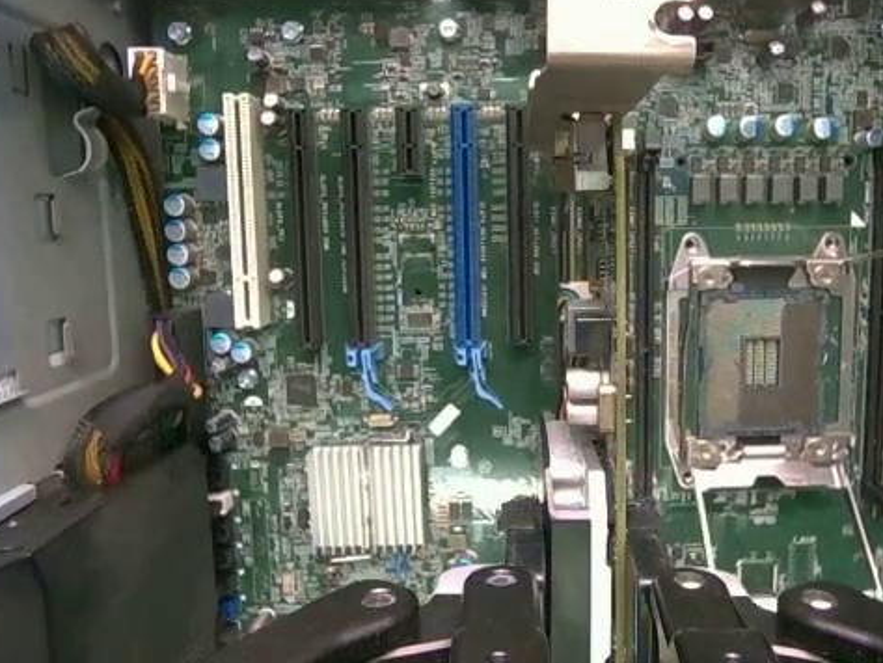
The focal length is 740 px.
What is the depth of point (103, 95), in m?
0.213
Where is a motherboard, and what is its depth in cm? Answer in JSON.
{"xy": [393, 270], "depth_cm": 28.3}
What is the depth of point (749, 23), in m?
0.279
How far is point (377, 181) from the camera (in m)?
0.280
